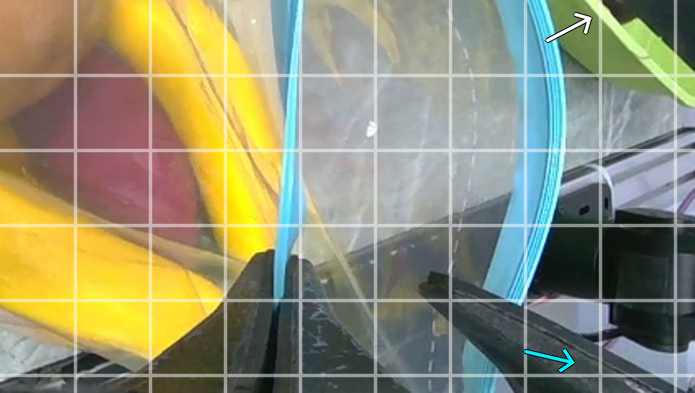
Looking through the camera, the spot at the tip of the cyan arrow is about 12.5cm away.
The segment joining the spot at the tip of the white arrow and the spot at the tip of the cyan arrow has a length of 39.6cm.
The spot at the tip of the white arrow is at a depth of 47.3cm.
